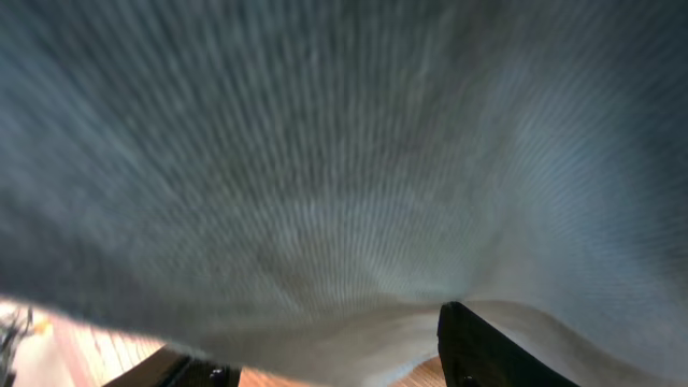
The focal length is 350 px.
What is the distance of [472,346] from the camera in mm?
72

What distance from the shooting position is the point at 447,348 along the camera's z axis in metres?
0.087
